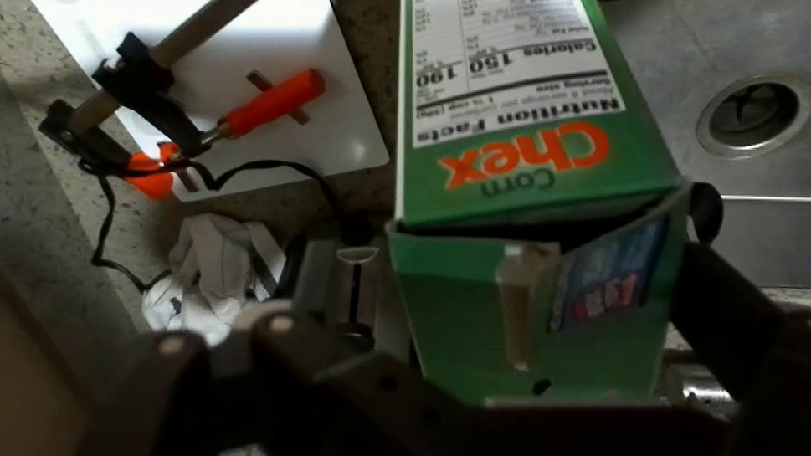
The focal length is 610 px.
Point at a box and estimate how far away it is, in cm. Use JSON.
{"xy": [538, 224], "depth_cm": 13.7}
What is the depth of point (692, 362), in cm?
66.8
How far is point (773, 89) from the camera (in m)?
0.644
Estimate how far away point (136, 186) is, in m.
0.499
